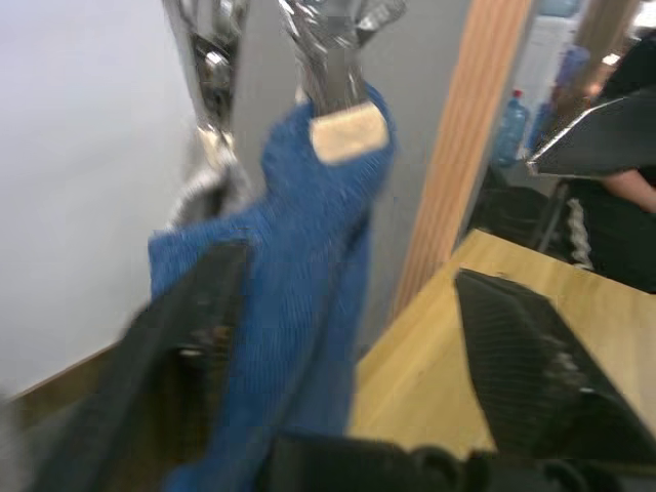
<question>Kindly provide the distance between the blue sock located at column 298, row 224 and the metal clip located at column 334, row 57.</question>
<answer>4.1 centimeters</answer>
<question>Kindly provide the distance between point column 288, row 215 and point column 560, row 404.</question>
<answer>7.1 centimeters</answer>
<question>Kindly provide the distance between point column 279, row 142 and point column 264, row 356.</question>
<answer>5.3 centimeters</answer>
